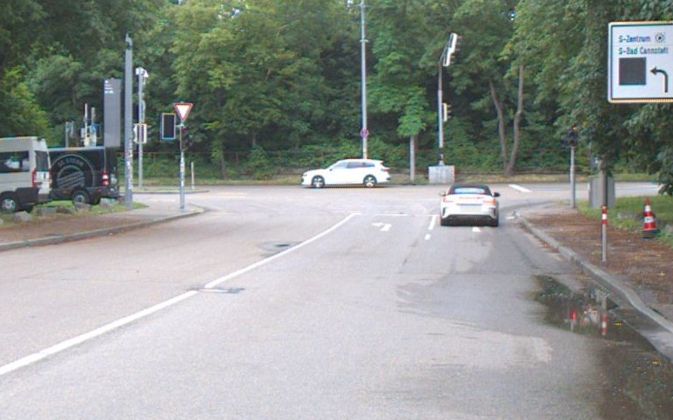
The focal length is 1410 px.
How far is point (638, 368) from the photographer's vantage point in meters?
36.5

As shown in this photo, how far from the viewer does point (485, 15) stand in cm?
7657

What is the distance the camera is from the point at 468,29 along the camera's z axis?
80602 mm

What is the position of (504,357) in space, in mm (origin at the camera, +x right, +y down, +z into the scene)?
(1550, 1306, 13224)

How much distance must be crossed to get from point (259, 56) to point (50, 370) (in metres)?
67.8

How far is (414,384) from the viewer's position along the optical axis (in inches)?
445

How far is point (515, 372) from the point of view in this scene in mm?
12135

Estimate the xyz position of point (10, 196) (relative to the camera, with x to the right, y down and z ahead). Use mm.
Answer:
(-10748, -427, 45674)

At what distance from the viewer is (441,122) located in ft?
265

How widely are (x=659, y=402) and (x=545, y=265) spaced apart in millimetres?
5368

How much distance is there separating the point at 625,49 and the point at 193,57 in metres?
56.0

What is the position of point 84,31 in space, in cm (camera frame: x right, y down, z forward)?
(-757, -514, 4187)

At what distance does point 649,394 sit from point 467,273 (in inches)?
278

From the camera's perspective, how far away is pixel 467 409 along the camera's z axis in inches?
398

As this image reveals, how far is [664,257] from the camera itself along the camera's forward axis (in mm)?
26951

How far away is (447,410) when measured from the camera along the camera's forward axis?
10.2 metres

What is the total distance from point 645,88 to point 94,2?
1919cm
